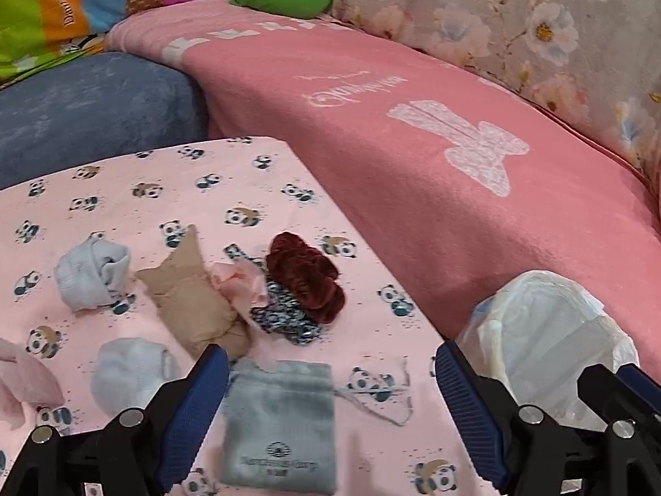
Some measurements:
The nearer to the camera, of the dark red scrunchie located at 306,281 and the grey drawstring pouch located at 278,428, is the grey drawstring pouch.
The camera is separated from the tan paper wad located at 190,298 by 24 cm.
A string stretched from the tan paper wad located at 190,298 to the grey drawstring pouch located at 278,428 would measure 11 cm.
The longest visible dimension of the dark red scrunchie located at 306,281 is 8 cm.
